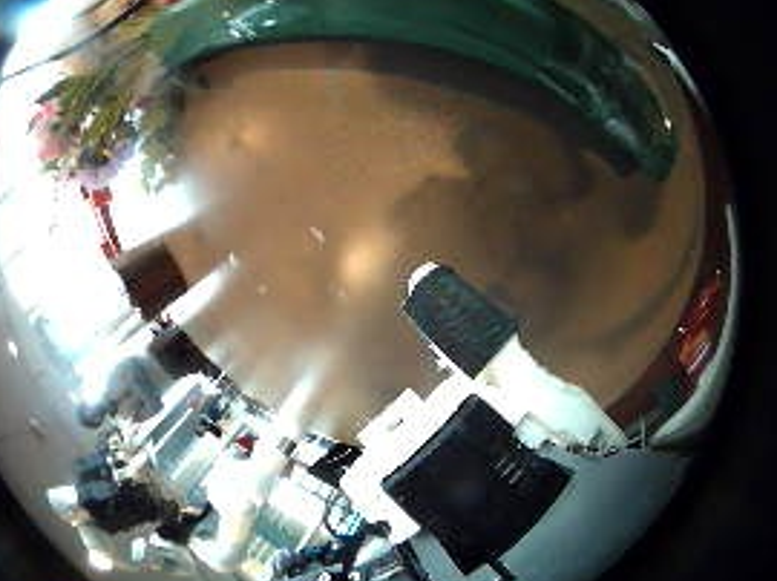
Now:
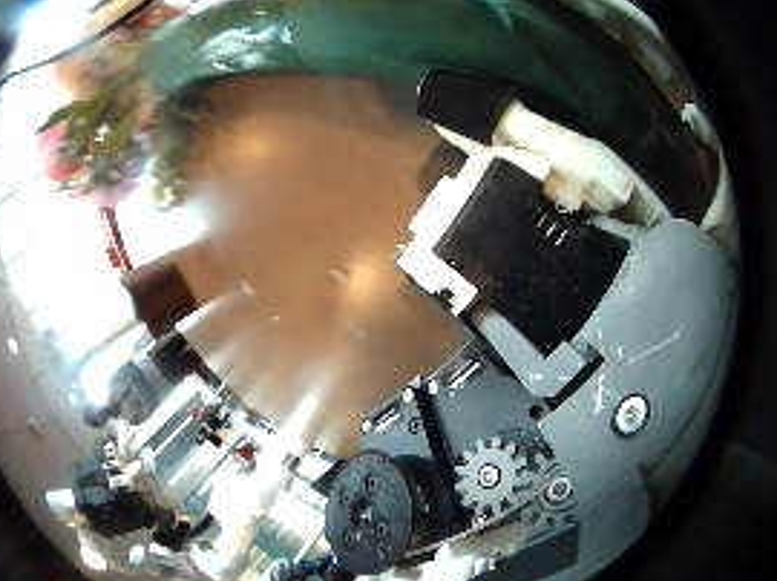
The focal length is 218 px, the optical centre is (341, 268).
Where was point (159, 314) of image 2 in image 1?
[152, 295]
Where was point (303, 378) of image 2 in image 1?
[299, 362]
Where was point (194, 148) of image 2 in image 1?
[184, 124]
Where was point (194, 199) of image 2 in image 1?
[185, 176]
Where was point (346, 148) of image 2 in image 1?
[339, 116]
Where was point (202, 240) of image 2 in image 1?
[194, 219]
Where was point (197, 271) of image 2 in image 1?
[190, 255]
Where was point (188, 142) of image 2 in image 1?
[179, 118]
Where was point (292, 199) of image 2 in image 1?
[284, 172]
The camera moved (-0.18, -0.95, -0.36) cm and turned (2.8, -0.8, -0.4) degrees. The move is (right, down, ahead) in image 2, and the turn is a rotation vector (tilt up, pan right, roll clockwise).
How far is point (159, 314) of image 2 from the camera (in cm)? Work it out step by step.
In image 1: (152, 295)
Lens distortion: too large to triangulate
Estimated depth ≈ 26.3 cm
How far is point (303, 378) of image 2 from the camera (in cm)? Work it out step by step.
In image 1: (299, 362)
Lens distortion: too large to triangulate
Estimated depth ≈ 24.1 cm
